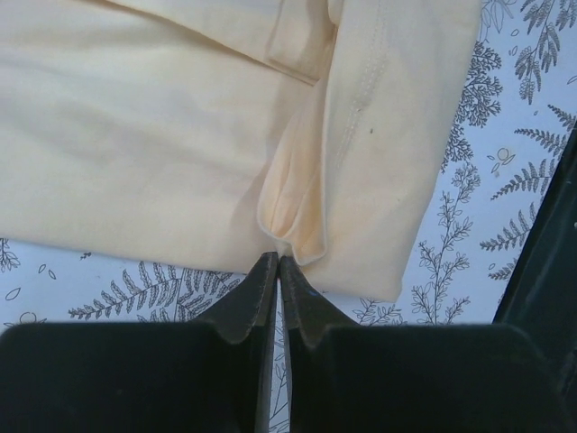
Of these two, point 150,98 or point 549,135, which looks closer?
point 150,98

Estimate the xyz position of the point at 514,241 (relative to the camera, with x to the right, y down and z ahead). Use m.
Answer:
(0.143, 0.013, 0.215)

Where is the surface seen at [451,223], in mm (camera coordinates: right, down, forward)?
(100, 2, 207)

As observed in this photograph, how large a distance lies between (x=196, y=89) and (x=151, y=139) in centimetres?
3.4

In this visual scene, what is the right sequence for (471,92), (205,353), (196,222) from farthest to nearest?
(471,92) > (196,222) > (205,353)

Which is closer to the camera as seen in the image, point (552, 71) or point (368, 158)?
point (368, 158)

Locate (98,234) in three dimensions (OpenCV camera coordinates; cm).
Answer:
(-9.0, 0.7, 17.4)

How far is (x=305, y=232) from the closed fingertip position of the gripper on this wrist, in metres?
0.019

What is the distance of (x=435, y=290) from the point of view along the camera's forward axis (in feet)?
0.681

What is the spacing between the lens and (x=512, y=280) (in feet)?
0.710

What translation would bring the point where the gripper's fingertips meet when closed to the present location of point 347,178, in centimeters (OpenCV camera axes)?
(3.1, -3.7, 0.9)

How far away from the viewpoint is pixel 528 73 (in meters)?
0.211

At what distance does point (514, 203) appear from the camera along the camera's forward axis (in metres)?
0.214

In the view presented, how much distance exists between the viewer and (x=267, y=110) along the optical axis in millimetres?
182

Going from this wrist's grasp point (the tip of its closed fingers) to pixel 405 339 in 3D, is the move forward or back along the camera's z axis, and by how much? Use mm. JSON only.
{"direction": "back", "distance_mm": 117}

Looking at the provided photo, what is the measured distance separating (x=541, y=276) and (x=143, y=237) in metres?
0.238

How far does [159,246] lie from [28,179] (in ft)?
0.226

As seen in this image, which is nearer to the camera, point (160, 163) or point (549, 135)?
point (160, 163)

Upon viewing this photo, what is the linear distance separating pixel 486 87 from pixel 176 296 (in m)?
0.213

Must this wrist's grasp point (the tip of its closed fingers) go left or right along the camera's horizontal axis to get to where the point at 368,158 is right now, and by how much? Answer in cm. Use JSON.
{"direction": "right", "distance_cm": 4.0}

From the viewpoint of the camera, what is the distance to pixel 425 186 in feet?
0.537

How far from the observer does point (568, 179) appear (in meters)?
0.220

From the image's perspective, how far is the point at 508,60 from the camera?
208mm

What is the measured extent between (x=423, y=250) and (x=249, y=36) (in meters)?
0.149

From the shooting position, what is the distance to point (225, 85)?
7.11 inches

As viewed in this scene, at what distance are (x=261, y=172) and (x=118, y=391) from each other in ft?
0.492

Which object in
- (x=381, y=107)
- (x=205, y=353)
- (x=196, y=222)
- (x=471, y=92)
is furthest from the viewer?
(x=471, y=92)
